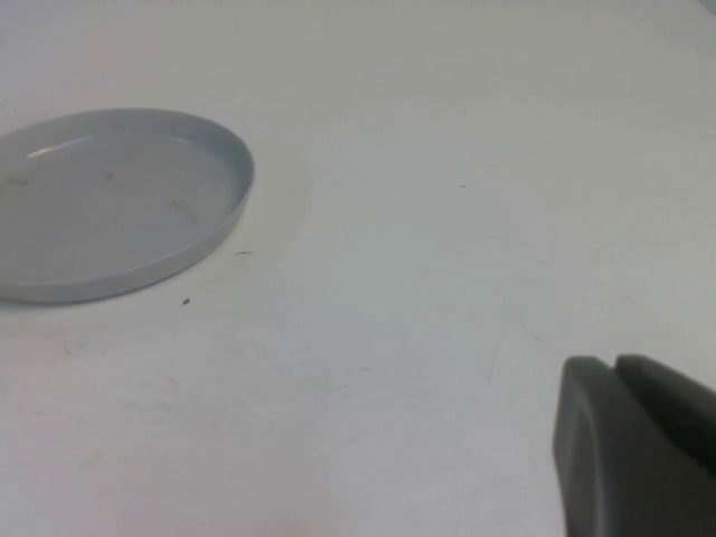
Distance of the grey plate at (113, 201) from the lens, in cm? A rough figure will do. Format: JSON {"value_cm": 41}
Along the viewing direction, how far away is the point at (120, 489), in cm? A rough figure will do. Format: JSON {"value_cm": 26}
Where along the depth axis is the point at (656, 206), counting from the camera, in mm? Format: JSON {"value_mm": 415}
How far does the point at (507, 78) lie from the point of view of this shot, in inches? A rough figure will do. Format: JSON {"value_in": 22}
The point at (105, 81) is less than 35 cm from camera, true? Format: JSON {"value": false}
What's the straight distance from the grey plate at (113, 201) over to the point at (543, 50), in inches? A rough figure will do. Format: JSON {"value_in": 16}
